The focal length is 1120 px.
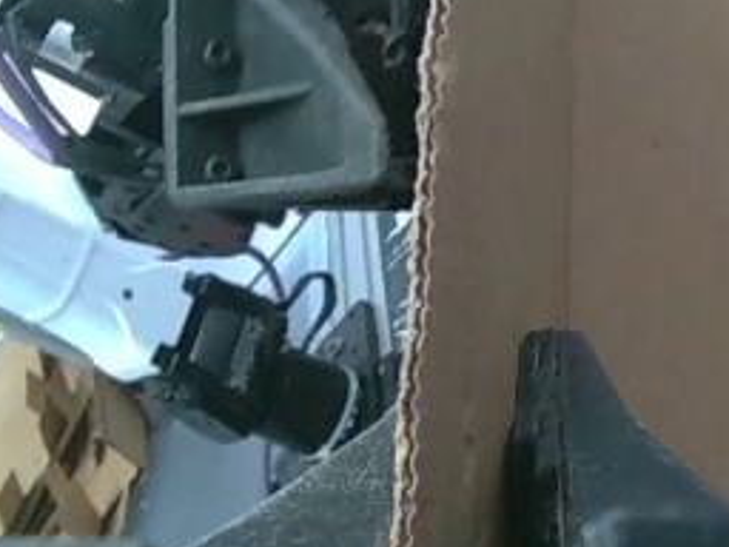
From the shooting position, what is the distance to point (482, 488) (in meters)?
0.10

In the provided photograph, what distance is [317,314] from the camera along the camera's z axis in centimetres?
89.9

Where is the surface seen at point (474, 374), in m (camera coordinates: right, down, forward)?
(0.011, 0.010, 0.106)

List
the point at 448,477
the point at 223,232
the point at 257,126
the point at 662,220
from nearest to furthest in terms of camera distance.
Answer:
the point at 448,477 < the point at 662,220 < the point at 257,126 < the point at 223,232

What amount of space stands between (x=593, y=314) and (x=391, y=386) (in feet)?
1.79

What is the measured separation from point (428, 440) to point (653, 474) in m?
0.02

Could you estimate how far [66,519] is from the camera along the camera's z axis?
1078 millimetres

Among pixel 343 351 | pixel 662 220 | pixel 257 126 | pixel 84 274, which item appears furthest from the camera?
pixel 343 351

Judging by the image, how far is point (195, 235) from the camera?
1.508ft

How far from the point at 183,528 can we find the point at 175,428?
14.1 centimetres

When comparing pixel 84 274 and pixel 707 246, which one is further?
pixel 84 274

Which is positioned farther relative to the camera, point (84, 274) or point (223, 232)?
point (84, 274)

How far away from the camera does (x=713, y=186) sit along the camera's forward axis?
232 mm

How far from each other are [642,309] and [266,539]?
137 mm

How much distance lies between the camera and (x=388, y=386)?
0.75 meters

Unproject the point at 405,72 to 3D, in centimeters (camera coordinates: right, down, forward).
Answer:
(1.3, -5.9, 33.3)

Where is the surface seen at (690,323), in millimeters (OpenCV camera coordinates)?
(64, 10, 215)

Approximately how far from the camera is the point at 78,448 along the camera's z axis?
115.4cm

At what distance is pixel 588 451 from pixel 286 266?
0.93 m

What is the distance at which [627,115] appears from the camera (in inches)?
8.84

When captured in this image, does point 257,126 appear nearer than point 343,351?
Yes

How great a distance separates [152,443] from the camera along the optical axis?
109.8 centimetres
